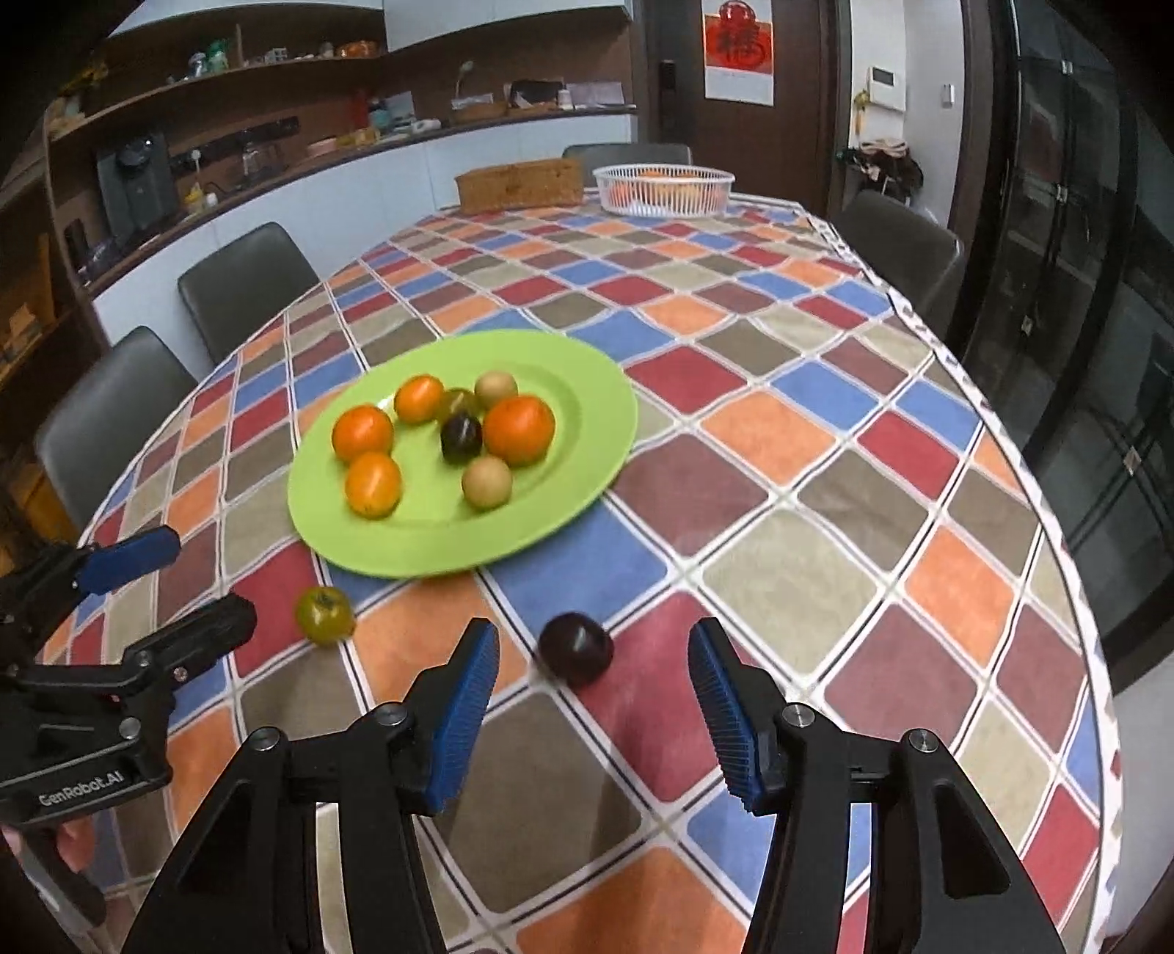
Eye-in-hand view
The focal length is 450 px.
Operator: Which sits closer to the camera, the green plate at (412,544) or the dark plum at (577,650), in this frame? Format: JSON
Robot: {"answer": "dark plum"}
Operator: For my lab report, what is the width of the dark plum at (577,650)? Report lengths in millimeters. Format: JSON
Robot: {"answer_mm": 29}
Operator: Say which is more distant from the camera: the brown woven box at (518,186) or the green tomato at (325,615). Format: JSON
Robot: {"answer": "brown woven box"}
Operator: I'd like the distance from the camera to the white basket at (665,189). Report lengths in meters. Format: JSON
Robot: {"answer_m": 0.585}
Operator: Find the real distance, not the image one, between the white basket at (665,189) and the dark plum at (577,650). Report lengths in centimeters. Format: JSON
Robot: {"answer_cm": 70.8}
